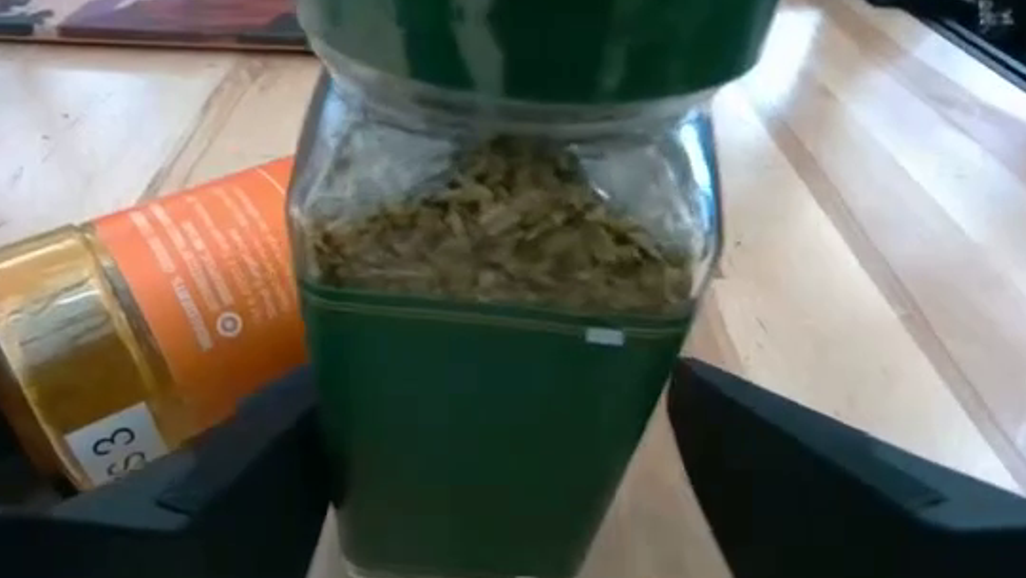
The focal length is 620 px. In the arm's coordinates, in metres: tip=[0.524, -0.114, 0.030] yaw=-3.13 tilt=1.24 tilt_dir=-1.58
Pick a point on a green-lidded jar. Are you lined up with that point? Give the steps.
Green-lidded jar: pixel (506, 225)
Going straight down, the gripper lands at: (495, 481)
Gap right in the picture ≈ -0.008 m
Gap up in the picture ≈ -0.023 m (as if seen from straight overhead; perspective puts the point's pixel above the landing spot)
Picture right, in the arm's axes = (cos(yaw), sin(yaw)) = (cos(-3.13), sin(-3.13)) = (-1.000, -0.012)
Picture up, in the arm's axes = (-sin(yaw), cos(yaw)) = (0.012, -1.000)
Move = gap right × picture right + gap up × picture up = -0.008 × (-1.000, -0.012) + (-0.023) × (0.012, -1.000) = (0.008, 0.023) m
New position = tip + move = (0.524, -0.114) + (0.008, 0.023) = (0.532, -0.091) m
Distance to move = √(0.008² + 0.023²) = 0.024 m
Lined up (within 0.02 m)? 0.024 ≥ 0.02, so no
